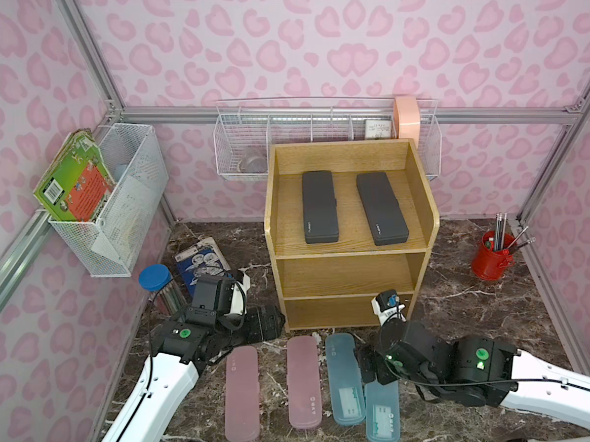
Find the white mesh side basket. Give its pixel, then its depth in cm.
(109, 244), 73.6 cm
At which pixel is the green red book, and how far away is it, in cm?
(76, 183), 73.3 cm
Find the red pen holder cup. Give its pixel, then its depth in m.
(492, 256), 1.027 m
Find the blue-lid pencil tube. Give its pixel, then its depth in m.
(166, 298), 0.875 m
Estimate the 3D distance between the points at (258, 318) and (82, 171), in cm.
46.9
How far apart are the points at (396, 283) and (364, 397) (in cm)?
27.2
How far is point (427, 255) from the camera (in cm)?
74.9
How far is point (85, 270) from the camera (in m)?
0.803
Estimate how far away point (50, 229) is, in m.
0.700
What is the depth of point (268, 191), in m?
0.732
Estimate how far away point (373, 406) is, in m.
0.836
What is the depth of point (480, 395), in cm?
45.7
